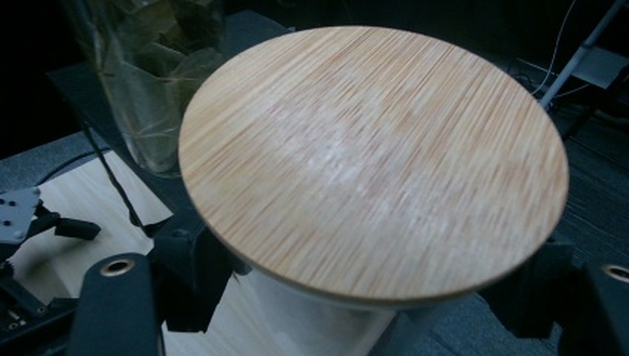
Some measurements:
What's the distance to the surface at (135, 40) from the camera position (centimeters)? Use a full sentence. From the lens, the surface at (135, 40) is about 13.4 centimeters away.
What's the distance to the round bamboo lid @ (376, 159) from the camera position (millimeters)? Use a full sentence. The estimated depth of the round bamboo lid @ (376, 159) from the camera is 61 millimeters.
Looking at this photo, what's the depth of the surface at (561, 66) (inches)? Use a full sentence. The camera is separated from the surface at (561, 66) by 66.0 inches.
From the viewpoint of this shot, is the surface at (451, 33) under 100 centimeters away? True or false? false
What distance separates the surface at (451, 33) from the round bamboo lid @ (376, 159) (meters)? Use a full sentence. Measured point to point, the surface at (451, 33) and the round bamboo lid @ (376, 159) are 2.321 meters apart.
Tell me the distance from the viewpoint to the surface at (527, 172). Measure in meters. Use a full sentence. In this image, the depth of the surface at (527, 172) is roughly 0.062 meters.
